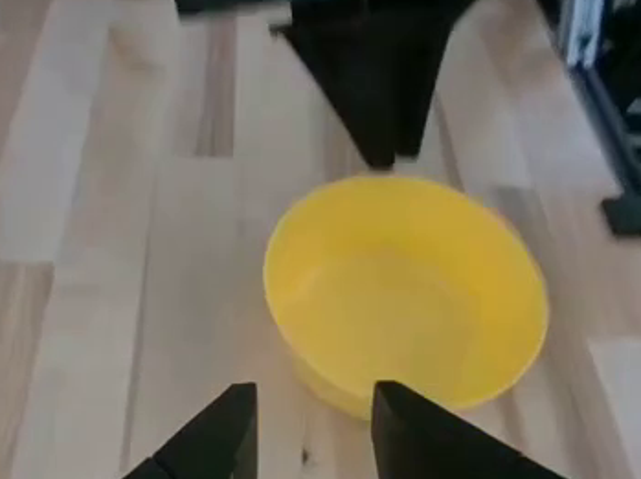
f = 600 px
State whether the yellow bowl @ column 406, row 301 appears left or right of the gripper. Right
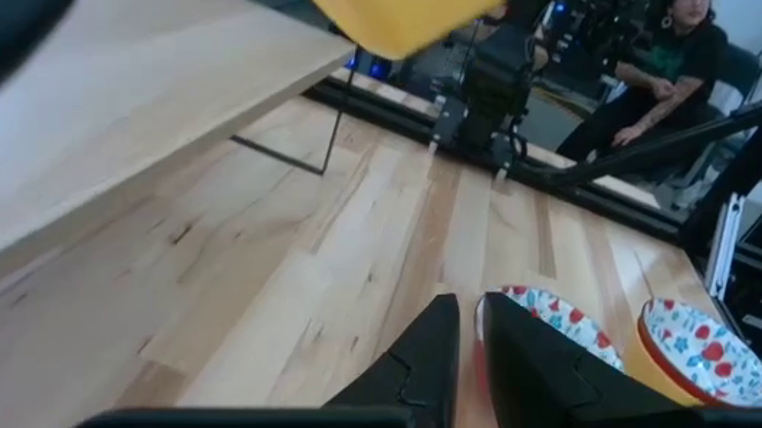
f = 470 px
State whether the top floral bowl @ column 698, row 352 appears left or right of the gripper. Right
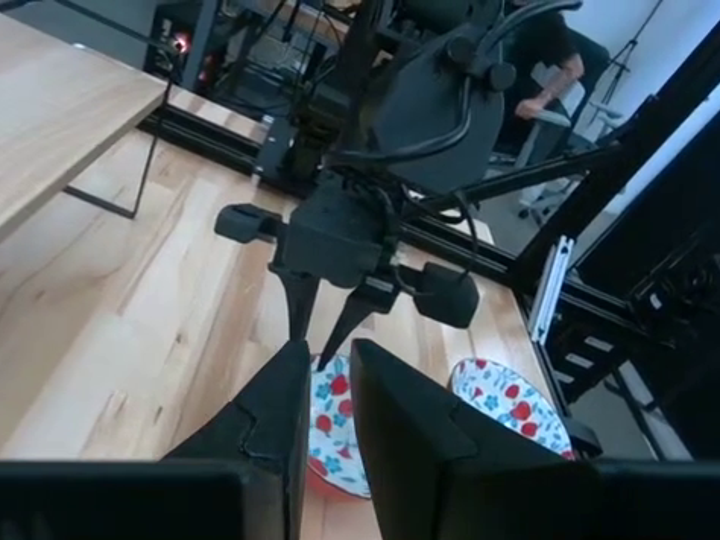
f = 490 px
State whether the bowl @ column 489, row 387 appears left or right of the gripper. Right
